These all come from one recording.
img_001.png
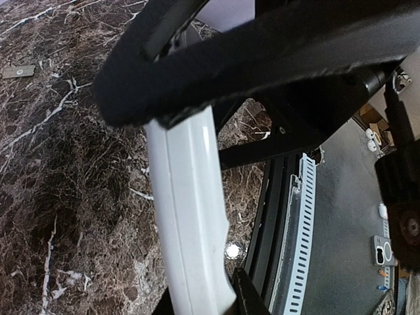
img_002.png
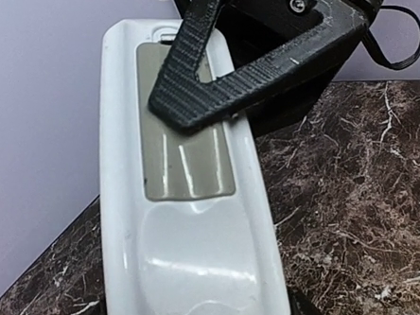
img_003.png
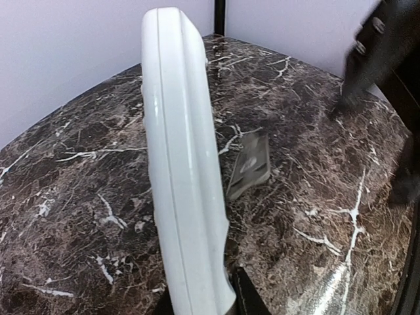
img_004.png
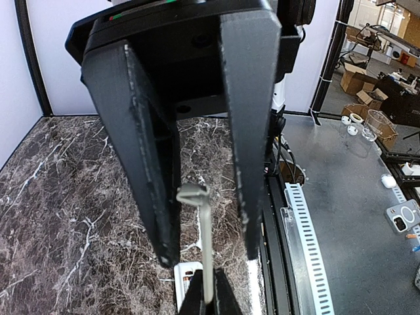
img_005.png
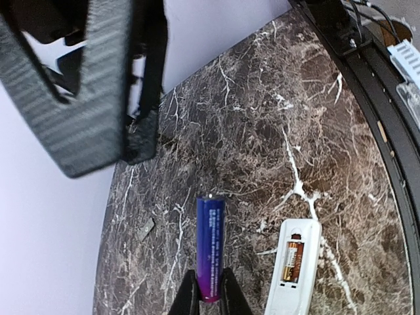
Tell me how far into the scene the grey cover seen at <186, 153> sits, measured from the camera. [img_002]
0.089 metres
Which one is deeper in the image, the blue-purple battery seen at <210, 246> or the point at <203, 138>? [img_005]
the point at <203, 138>
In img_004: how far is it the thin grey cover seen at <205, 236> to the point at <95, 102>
0.055 metres
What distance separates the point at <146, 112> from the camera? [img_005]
0.104 metres
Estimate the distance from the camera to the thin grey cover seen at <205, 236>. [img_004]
0.066 metres
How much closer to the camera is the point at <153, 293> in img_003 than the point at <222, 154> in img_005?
0.182 metres
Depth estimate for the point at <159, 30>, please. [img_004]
0.064 metres
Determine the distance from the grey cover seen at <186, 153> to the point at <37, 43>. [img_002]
0.577 metres
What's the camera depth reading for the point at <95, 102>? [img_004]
0.066 metres
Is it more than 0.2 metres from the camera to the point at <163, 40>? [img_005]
no
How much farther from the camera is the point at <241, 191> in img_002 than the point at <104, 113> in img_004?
0.024 metres
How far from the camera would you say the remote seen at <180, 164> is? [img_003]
0.059 metres
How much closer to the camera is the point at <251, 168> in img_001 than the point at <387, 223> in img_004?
0.059 metres
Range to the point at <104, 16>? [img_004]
0.072 metres
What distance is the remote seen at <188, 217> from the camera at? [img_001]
0.056 metres
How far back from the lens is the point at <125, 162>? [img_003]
0.329 metres
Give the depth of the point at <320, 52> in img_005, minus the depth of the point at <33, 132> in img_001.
0.088 metres
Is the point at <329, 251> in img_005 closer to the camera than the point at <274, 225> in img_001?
yes
